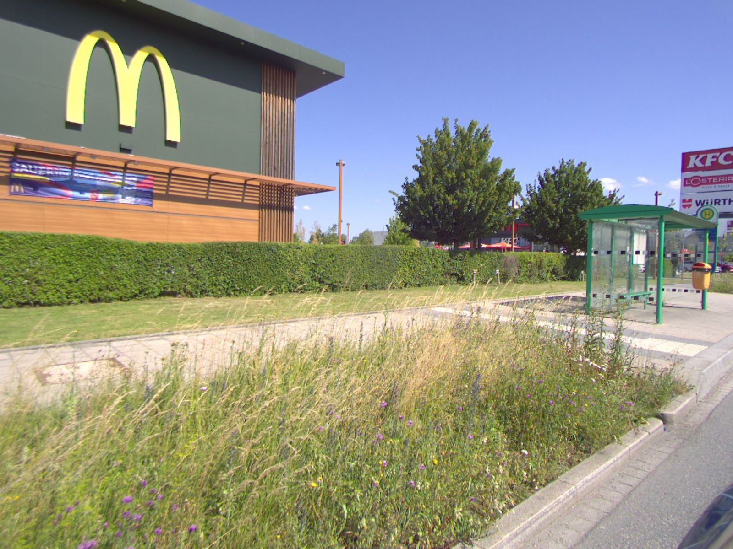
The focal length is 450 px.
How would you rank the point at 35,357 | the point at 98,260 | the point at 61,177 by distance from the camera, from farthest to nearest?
the point at 61,177, the point at 98,260, the point at 35,357

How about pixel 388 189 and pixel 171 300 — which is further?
pixel 388 189

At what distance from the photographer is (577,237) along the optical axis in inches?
926

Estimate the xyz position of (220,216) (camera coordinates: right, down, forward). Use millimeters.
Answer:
(-5644, -2168, 17549)

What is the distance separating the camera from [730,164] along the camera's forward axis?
74.6 metres

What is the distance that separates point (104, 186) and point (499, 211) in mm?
13862

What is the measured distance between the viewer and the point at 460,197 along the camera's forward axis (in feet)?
55.5

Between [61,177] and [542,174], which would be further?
[542,174]

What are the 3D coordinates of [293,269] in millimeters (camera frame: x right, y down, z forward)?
(-2023, -138, 12704)

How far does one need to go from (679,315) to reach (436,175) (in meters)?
10.2

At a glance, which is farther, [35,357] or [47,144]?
[47,144]

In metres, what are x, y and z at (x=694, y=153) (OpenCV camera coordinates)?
(56.55, -19.98, 77.74)

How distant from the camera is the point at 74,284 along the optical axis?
9.35 meters

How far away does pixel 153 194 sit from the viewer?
15950 millimetres

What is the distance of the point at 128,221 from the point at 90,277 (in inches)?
260

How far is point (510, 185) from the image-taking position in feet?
59.1

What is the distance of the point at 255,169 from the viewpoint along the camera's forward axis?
729 inches

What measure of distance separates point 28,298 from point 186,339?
4.56 metres

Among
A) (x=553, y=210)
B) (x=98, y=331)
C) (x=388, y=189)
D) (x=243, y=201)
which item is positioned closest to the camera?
(x=98, y=331)

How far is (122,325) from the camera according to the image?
7309 mm

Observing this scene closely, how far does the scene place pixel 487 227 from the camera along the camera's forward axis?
57.0ft

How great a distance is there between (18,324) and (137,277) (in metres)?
3.03

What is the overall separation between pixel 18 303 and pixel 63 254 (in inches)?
48.4
